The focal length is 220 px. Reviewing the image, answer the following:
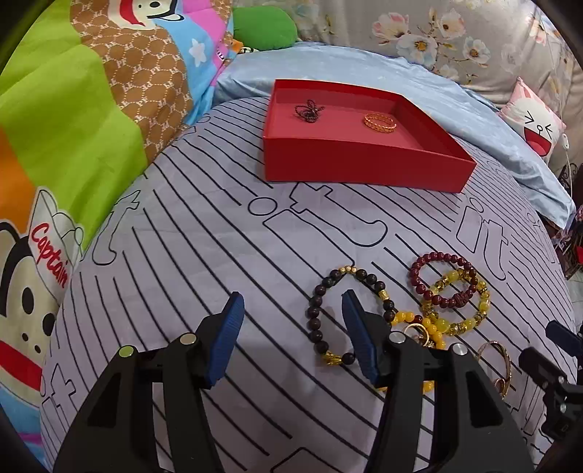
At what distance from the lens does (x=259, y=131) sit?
282 mm

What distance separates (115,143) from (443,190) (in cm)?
39.4

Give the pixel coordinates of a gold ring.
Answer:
(380,122)

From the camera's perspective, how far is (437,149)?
255mm

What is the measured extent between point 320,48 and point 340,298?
106.3cm

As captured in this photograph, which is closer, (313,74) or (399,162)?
(399,162)

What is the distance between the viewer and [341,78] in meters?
0.39

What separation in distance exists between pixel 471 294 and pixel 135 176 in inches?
14.65

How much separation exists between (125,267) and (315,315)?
0.515ft

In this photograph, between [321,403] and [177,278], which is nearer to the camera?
[321,403]

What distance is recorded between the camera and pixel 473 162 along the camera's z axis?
0.19m

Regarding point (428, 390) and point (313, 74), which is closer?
point (428, 390)

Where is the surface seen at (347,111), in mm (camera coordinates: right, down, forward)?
(100, -223, 345)

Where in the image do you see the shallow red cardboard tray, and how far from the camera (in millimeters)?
(364, 170), 203 millimeters

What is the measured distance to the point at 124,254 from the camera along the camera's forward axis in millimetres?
156

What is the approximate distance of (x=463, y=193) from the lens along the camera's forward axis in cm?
22.8

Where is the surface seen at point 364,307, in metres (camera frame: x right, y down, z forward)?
(0.050, 0.049, 0.143)

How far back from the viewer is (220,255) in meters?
0.16

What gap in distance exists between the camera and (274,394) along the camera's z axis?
4.26 inches
